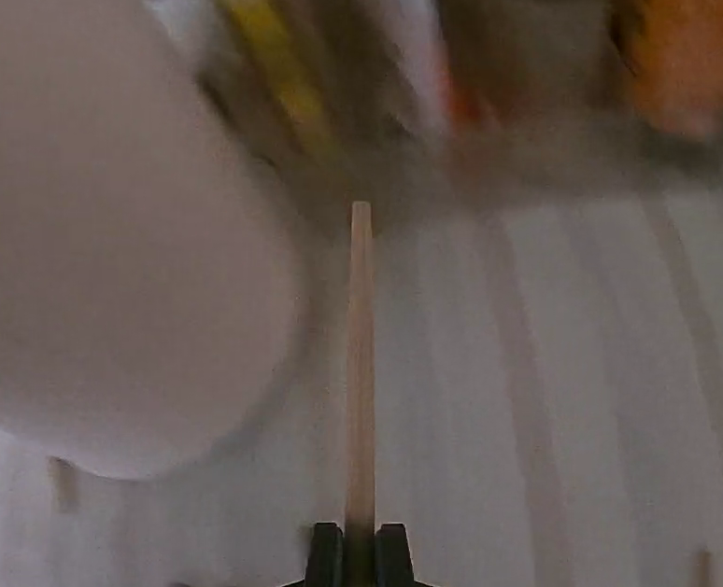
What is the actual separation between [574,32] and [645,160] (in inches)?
3.21

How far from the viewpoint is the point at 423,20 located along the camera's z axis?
192 mm

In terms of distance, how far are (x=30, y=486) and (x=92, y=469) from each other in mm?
67

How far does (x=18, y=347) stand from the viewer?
0.14m

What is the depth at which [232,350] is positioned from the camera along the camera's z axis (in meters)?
0.22

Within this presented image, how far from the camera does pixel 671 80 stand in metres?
0.20

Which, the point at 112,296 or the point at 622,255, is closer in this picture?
the point at 112,296

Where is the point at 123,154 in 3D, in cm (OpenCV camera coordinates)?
(-6.6, -4.1, 14.9)

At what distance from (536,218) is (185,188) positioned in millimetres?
168

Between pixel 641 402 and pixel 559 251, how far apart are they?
8.1 cm

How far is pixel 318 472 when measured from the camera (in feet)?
0.75

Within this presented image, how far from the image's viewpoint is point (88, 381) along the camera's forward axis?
6.67 inches

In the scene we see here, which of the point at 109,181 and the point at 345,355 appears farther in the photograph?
the point at 345,355

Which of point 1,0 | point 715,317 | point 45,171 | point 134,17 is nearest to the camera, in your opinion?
point 1,0

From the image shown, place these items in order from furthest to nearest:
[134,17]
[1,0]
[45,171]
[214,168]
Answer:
[214,168]
[134,17]
[45,171]
[1,0]

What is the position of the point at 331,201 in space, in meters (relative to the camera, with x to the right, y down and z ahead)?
(-0.015, -0.046, 0.283)

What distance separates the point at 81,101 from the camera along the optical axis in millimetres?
131

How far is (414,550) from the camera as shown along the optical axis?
0.20m

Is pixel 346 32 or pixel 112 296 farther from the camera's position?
pixel 346 32

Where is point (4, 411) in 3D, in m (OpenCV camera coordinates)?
(-0.120, 0.034, 0.162)

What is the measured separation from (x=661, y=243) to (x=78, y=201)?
0.24m

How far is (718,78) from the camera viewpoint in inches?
7.53

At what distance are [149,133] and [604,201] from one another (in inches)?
8.35
